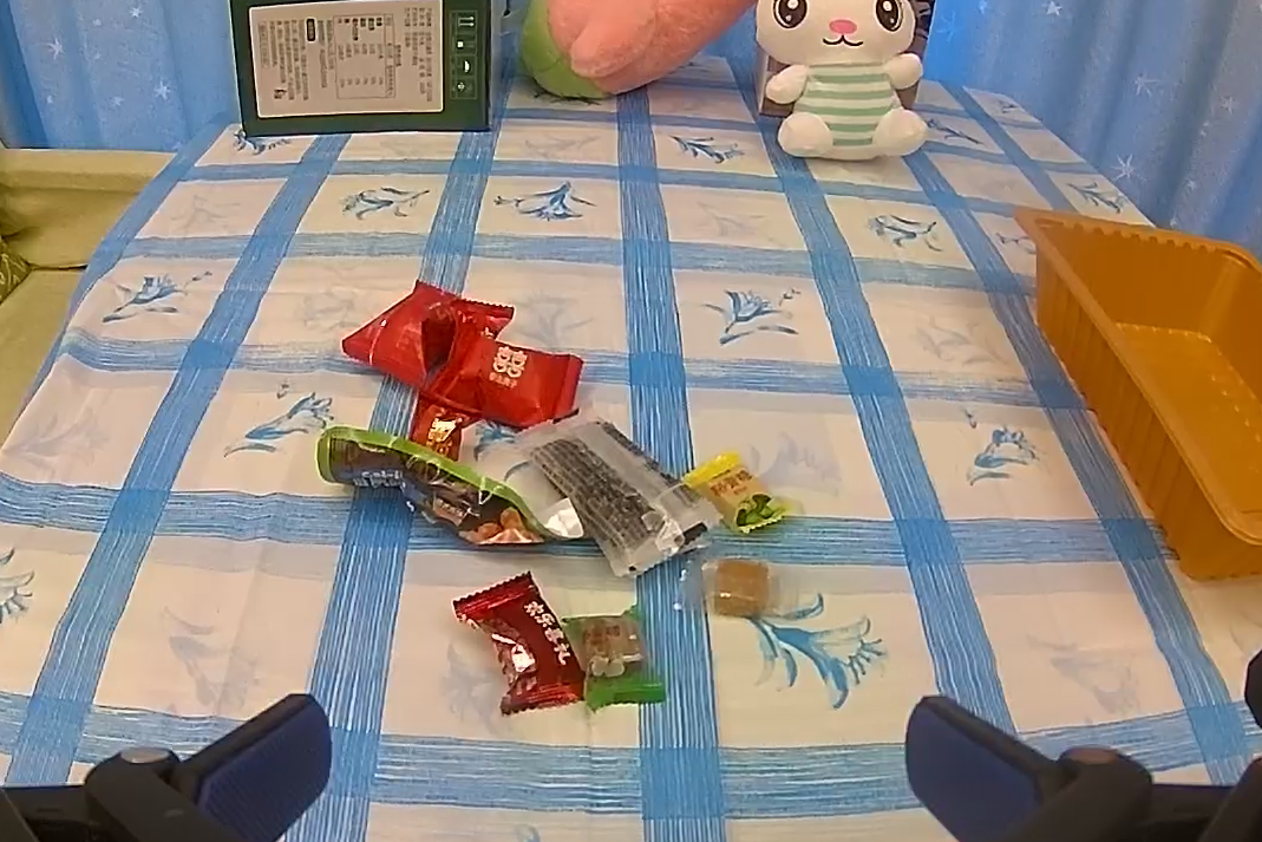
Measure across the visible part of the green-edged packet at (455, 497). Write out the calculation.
Actual span ~ 10.3 cm
Edge pixels: (319, 438), (559, 542)
Span in the image = sqrt((559 - 319)**2 + (542 - 438)**2) = 262 px
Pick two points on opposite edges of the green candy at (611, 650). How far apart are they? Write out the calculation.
Actual span ~ 3.2 cm
Edge pixels: (602, 616), (626, 703)
Span in the image = sqrt((626 - 602)**2 + (703 - 616)**2) = 90 px
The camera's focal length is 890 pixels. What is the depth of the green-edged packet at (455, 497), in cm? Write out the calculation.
Depth = focal length * actual span / span in the image = 890 * 10.3 / 262 = 35.0 cm
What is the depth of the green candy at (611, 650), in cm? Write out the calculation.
Depth = focal length * actual span / span in the image = 890 * 3.2 / 90 = 31.6 cm
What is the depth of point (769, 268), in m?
0.513
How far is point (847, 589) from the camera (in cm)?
34.9
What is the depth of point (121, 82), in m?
1.045
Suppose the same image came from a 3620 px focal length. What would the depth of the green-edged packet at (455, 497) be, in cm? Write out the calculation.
Depth = focal length * actual span / span in the image = 3620 * 10.3 / 262 = 142.3 cm
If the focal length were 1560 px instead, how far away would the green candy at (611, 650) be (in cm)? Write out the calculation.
Depth = focal length * actual span / span in the image = 1560 * 3.2 / 90 = 55.5 cm
